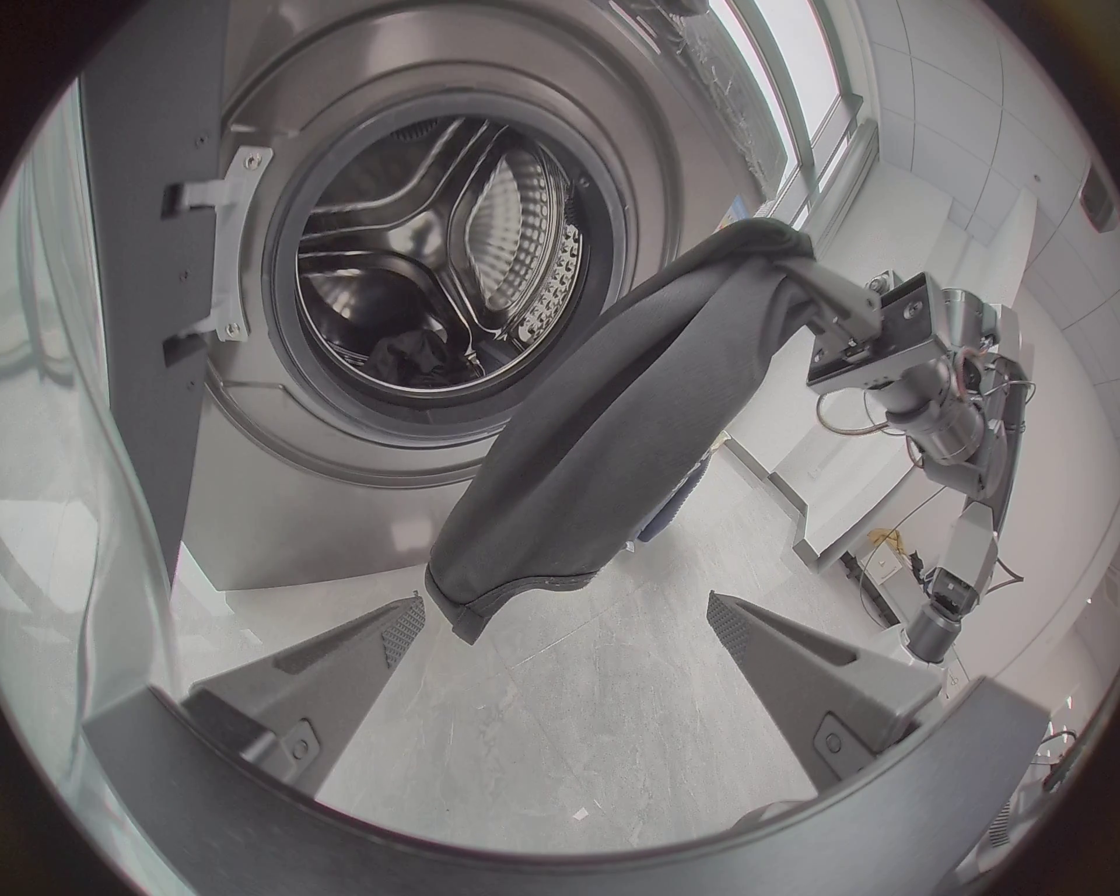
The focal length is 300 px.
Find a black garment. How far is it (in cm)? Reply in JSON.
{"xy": [592, 452], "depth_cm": 12.0}
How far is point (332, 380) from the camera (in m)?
0.215
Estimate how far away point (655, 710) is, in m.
0.459
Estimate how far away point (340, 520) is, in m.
0.306
